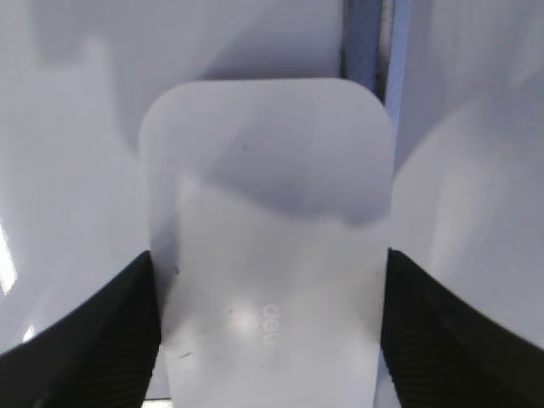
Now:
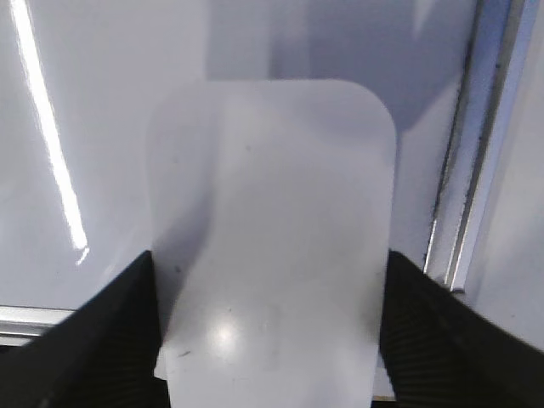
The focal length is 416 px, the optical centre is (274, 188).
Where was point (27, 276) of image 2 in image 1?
out of view
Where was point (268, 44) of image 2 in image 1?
[110, 66]
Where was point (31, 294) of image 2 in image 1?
out of view
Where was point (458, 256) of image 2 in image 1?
hidden
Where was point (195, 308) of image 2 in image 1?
moved
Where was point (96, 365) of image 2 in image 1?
on the gripper
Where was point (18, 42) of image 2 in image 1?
out of view
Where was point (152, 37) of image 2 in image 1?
out of view
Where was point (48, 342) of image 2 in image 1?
on the gripper
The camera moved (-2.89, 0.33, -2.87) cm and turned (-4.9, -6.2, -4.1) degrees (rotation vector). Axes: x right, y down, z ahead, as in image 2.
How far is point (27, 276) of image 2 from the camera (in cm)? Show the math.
Same point in image 1: out of view, so can't triangulate
Estimated depth ~ 21.1 cm
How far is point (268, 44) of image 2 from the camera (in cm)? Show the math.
Same point in image 1: (110, 66)
Lens distortion: small
With the camera's turn undone = (110, 66) rotated by (4.9, 6.2, 4.1) degrees = (166, 21)
Shift in x = 166 - 268 = -102 px
Pixels from centre = 166 - 274 = -108 px
Depth = (focal length * move right - pixels from centre * move ahead) / shift = (416 * (-2.89) - (-108) * (-2.87)) / (-102) = (-1202.24 - 309.96) / (-102) = -1512.2 / (-102) = 14.8 cm
